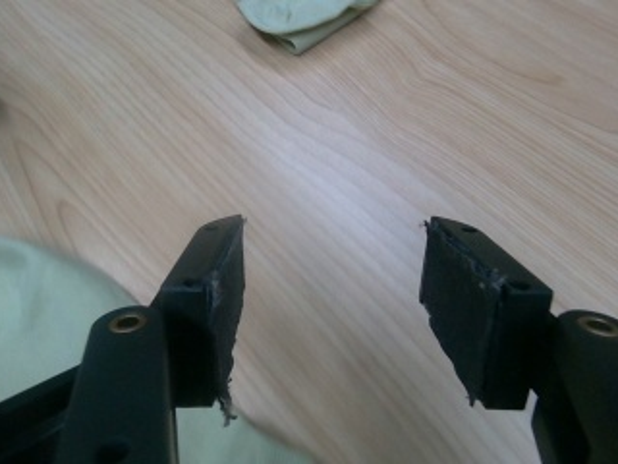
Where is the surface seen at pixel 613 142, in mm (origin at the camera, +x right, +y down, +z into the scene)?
(141, -42, 200)

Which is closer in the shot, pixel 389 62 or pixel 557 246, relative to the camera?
pixel 557 246

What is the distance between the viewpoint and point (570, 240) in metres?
0.180

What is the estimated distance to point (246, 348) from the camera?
0.164 meters

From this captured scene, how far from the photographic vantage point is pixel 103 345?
6.3 cm

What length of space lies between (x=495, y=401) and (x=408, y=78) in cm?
18.0

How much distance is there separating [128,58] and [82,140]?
0.057 meters

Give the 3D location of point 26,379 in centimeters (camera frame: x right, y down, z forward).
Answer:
(-11.0, 5.7, 15.7)

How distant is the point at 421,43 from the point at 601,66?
0.091m

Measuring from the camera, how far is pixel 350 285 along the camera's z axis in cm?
17.4

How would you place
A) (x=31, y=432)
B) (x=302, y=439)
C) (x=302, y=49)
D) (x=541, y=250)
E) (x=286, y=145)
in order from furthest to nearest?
(x=302, y=49) → (x=286, y=145) → (x=541, y=250) → (x=302, y=439) → (x=31, y=432)

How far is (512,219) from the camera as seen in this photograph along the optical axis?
18.5 centimetres

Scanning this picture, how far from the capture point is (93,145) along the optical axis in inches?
8.17

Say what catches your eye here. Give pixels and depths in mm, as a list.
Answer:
- bunched sock [304,20]: 219 mm
- flat sock [8,310]: 170 mm

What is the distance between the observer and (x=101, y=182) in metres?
0.198

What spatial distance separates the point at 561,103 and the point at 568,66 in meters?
0.026

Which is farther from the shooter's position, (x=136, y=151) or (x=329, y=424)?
(x=136, y=151)

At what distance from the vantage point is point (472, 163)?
0.645ft
